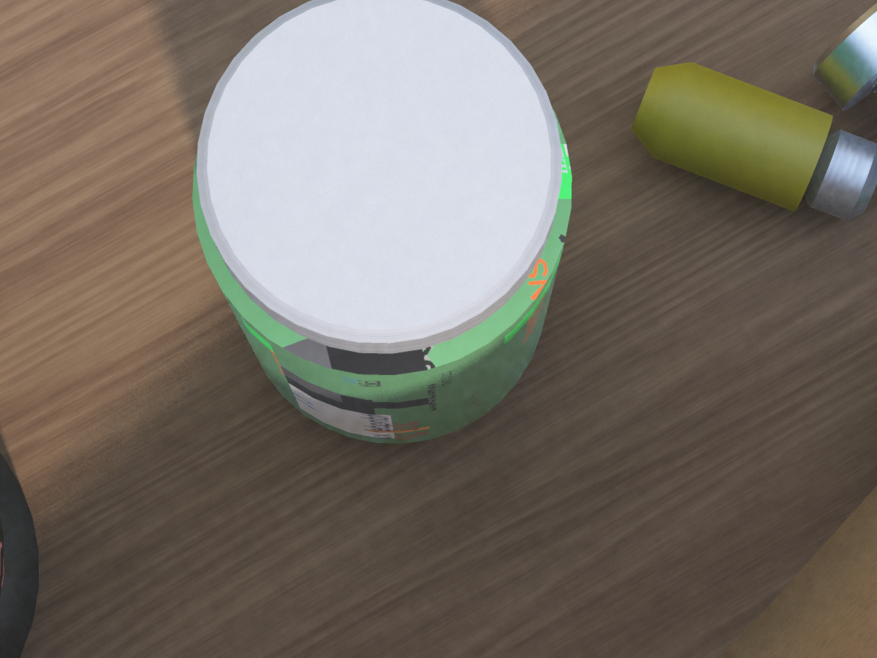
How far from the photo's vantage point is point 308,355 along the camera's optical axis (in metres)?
0.389

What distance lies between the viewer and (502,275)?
0.372 metres

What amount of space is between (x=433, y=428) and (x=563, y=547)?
0.043 m

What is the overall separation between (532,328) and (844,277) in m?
0.101

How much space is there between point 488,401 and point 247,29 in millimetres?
107

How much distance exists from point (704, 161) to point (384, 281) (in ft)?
0.448

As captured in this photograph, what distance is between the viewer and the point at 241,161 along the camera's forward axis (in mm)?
375

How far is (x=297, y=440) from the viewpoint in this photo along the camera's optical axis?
49.4 centimetres

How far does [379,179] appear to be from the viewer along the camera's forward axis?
37.5 cm

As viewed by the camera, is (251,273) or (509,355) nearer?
(251,273)

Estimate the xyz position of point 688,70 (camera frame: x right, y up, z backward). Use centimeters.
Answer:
(5.5, 5.6, -48.7)

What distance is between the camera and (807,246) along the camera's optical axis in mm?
501

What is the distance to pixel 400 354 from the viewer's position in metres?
0.387

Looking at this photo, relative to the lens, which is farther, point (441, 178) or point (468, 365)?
point (468, 365)

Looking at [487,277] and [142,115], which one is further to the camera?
[142,115]

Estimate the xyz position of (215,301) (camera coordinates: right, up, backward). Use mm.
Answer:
(-50, 6, -500)

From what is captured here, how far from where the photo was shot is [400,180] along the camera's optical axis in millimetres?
375
